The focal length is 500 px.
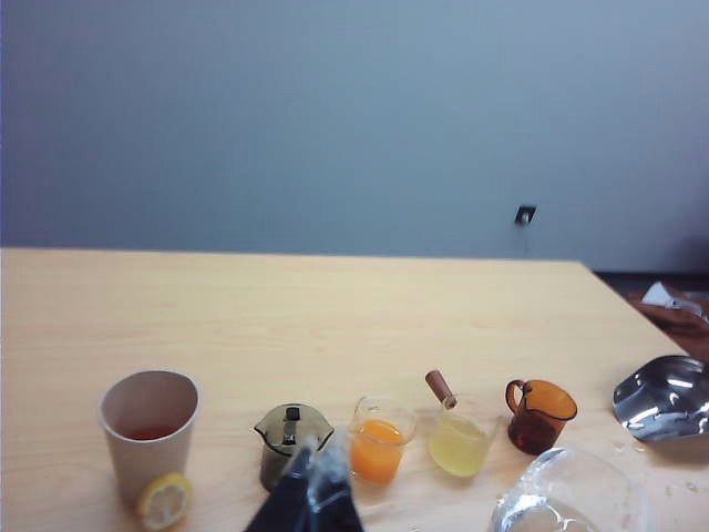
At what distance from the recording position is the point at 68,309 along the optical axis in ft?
1.956

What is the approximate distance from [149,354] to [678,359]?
2.224 ft

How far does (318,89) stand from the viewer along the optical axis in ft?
5.580

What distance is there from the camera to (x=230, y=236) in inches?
75.42

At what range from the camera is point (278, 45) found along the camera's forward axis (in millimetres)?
1591

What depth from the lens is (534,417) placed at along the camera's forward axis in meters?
0.528

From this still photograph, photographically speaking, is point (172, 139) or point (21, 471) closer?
point (21, 471)

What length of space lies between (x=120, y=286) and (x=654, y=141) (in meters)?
2.357

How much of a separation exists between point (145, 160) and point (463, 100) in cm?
115.1

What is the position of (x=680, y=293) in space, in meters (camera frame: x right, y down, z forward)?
(1.684, 0.137, 2.688)

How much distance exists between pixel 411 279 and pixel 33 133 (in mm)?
1380

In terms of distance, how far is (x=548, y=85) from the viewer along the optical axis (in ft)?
6.421

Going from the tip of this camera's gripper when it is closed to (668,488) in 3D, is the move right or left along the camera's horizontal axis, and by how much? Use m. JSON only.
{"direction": "right", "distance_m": 0.342}

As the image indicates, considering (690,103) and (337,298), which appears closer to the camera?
(337,298)

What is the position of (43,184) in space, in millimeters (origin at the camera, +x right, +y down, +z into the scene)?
(-1041, -270, 1643)

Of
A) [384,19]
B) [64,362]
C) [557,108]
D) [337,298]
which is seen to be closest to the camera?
[64,362]

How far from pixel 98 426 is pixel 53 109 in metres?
1.411

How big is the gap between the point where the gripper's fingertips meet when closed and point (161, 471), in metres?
0.350

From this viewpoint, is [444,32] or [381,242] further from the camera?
[381,242]

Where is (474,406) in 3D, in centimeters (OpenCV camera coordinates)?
(13.1, 16.5, 59.8)

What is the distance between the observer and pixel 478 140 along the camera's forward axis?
79.18 inches

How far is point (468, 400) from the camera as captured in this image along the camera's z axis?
1.984 ft

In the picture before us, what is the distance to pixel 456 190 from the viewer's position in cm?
212.0

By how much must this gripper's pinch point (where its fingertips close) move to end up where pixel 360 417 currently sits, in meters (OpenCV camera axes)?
(0.006, 0.108, 0.396)

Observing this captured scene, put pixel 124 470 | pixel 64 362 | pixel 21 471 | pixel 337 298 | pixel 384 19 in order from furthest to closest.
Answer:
pixel 384 19 > pixel 337 298 > pixel 64 362 > pixel 21 471 > pixel 124 470

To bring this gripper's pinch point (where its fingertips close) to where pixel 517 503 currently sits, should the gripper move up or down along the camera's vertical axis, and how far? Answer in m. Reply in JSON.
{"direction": "down", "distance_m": 0.101}

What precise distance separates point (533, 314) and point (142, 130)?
4.529 feet
